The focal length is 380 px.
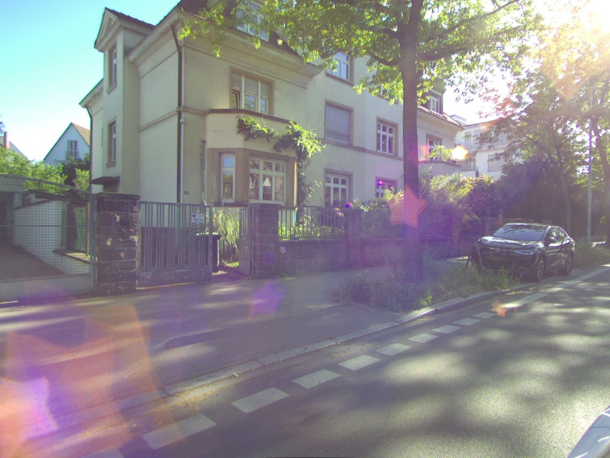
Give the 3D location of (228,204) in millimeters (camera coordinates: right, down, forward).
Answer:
(-2682, -836, 13323)

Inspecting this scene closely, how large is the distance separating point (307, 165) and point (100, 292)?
1148cm

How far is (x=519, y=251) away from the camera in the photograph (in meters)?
10.5

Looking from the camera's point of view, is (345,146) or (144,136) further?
(345,146)

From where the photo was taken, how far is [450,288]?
310 inches

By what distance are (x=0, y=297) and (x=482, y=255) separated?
1121cm

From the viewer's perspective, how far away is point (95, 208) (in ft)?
22.8

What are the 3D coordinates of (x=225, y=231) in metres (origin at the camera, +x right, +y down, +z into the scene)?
(-2.59, 0.07, 12.35)

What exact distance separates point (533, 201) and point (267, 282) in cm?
2427

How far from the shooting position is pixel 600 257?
16282 millimetres

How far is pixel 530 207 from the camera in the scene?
86.8 feet

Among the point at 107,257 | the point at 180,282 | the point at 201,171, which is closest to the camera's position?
the point at 107,257

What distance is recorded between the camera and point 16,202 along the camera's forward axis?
59.1 ft

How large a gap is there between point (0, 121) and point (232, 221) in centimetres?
4253

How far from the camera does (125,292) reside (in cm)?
711

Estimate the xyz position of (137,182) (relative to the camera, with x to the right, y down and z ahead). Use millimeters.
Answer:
(-7164, -1918, 16281)

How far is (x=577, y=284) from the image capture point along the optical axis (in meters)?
10.1

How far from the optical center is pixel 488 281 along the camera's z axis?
905cm

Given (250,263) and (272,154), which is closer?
(250,263)

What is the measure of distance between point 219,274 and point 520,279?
829 cm

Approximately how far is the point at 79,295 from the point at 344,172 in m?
14.0

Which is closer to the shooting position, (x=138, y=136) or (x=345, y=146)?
(x=138, y=136)

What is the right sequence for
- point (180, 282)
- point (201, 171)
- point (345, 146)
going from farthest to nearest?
1. point (345, 146)
2. point (201, 171)
3. point (180, 282)
